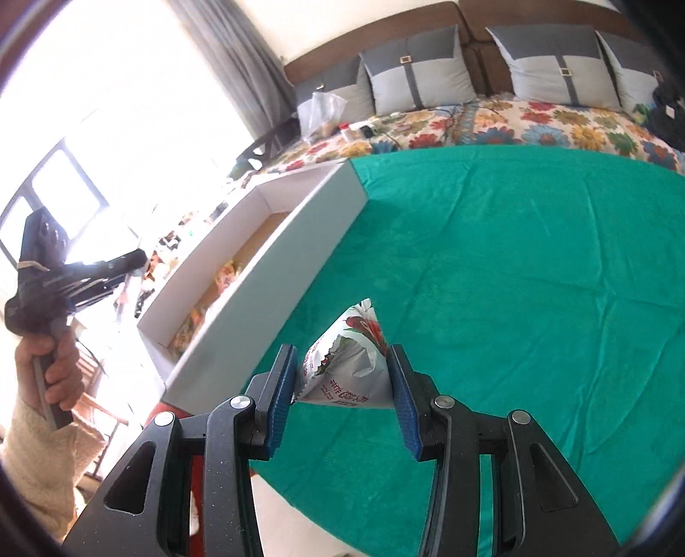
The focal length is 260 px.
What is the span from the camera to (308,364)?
104mm

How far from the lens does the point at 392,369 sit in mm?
99

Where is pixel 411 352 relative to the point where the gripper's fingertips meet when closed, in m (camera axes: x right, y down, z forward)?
(0.075, 0.036, 0.135)

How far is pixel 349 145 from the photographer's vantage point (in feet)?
3.494

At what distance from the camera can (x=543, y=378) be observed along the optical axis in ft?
0.578

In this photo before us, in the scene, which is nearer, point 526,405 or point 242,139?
point 526,405

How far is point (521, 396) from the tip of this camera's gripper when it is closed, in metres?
0.180

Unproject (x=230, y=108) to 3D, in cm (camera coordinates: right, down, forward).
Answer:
(-81.3, -131.4, 154.4)

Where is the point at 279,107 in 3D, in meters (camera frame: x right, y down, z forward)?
(-0.445, -1.314, 1.623)

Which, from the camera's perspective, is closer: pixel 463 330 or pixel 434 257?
pixel 463 330

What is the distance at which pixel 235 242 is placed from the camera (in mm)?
623

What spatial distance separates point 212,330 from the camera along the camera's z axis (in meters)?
0.296

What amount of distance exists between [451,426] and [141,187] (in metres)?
2.579

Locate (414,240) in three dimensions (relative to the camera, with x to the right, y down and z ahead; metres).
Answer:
(0.111, -0.064, 0.375)

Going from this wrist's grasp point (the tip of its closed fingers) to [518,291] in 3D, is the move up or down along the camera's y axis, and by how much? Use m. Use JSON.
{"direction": "up", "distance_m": 0.028}

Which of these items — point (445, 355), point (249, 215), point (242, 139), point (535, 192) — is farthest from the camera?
point (242, 139)

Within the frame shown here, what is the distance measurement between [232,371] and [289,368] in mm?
265

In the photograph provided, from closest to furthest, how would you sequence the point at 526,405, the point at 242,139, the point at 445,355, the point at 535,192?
the point at 526,405, the point at 445,355, the point at 535,192, the point at 242,139

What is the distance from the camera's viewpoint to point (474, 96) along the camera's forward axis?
2.870 ft

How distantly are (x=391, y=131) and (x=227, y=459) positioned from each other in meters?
1.176

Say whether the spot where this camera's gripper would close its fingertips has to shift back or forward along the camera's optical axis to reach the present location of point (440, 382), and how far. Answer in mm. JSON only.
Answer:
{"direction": "forward", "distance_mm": 99}

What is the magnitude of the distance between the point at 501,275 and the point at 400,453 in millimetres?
222

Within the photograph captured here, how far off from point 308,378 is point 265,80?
210.2cm

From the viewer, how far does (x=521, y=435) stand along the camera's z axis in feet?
0.175

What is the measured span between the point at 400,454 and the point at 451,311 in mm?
160

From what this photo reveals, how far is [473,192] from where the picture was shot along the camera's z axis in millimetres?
386

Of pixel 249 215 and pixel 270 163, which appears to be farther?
pixel 270 163
